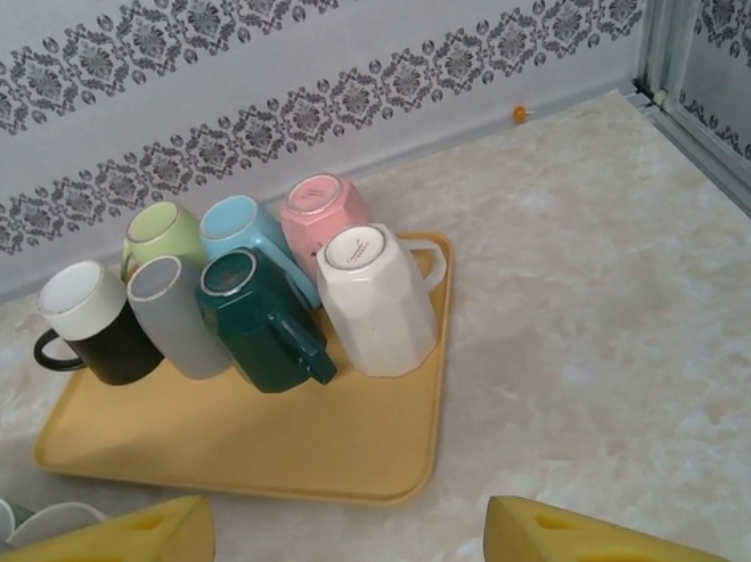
Input: After a pan to centre the pale green mug at (164,238) that goes twice as far as needed, on which side of centre does the pale green mug at (164,238) end up, left or right?
Output: right
Input: To tow the pink mug at (323,209) farther from the grey mug at (173,319), which way should the robot drag it, left or right?
Output: right
Input: If the photo were cut vertically halfway between the dark green mug at (259,326) and the faceted white mug at (372,299), would the dark green mug at (259,326) be on the left or right piece?
Output: left
Input: Which way, left or right, would I slide the gripper in a photo edit to move it away from the black mug at (93,332)?
Output: right
Input: Looking at a transparency of this image from its reverse side, is the grey mug at (173,319) to the left or right?
Output: right
Input: In image pixel coordinates, with x growing rightward, does the faceted white mug at (372,299) have a larger x value than the light blue mug at (237,225)?
Output: yes
